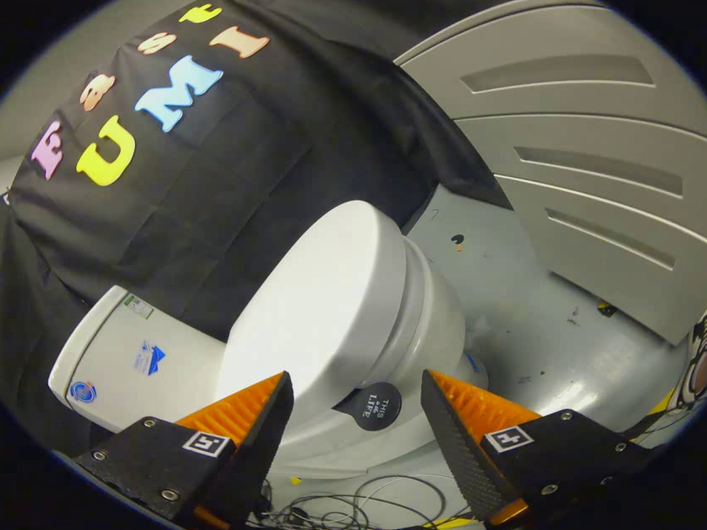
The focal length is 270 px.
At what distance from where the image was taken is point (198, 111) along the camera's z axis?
0.77 meters

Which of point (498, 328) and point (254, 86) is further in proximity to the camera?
point (254, 86)

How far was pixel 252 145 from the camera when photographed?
0.87m

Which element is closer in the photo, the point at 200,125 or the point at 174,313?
the point at 200,125

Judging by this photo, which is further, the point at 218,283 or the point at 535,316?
the point at 218,283

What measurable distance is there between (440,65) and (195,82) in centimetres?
110.0

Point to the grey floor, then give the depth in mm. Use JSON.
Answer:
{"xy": [553, 344], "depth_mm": 343}

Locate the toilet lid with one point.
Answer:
(319,302)

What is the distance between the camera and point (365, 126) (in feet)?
3.10

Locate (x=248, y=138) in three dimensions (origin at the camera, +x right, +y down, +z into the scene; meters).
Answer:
(-0.387, -0.527, 0.855)

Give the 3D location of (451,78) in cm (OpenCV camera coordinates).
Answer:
(9.2, -20.4, 19.0)

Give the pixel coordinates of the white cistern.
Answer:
[126,361]

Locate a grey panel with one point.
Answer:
(588,168)

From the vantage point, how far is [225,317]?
1024mm

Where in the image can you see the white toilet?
(402, 344)

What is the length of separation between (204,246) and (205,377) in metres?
0.69

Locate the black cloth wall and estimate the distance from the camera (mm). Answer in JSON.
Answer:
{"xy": [218, 184], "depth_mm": 879}

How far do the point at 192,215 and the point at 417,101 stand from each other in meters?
0.95

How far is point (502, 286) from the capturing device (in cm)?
48.2

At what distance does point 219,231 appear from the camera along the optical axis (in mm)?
928

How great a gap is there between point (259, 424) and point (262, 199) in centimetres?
96.3

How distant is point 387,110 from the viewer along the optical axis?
891mm

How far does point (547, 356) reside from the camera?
1.115 ft
